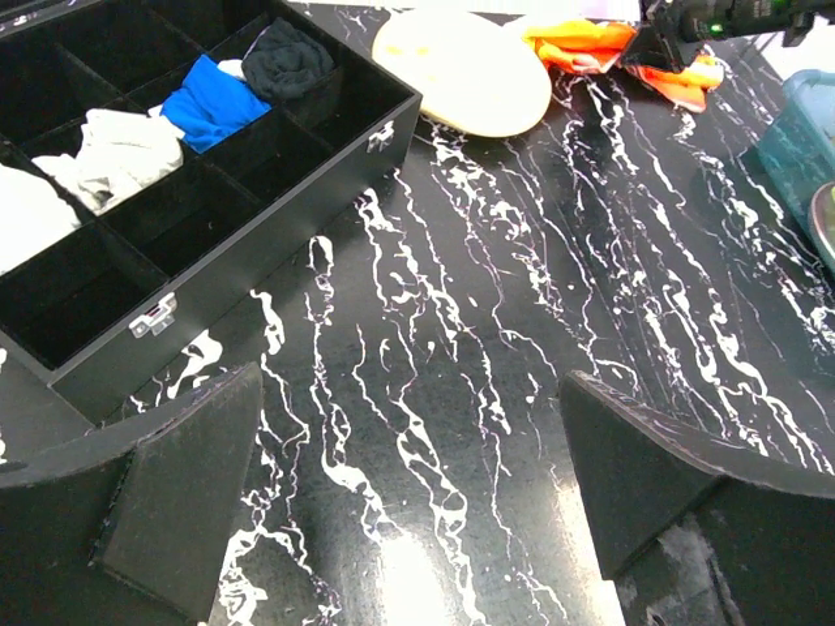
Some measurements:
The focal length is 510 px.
**Question:** If you swept your gaze across the photo from one side edge to the other, which edge, left or right, should you start from to reach the black box @ (99, 309) as early as possible?
**Answer:** Left.

**Question:** If a marble started at the white garment @ (128, 150) and rolled straight toward the right edge of the photo, would it cross the photo's centre line?
**Answer:** Yes.

**Question:** Which half of the frame is the worse place to drop a tool that must not touch the cloth @ (213, 104), right or left?
**Answer:** Left.

